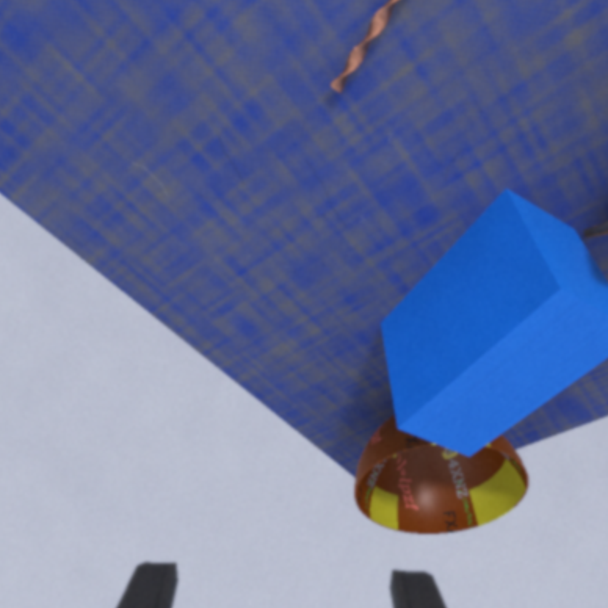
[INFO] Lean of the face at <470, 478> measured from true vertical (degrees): 29
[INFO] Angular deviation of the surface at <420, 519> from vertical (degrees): 10
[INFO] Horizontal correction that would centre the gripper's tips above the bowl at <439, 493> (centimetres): 23.2
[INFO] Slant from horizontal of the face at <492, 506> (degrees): 81
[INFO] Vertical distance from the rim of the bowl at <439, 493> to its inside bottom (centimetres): 5.3
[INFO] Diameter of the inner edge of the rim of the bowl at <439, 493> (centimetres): 10.1
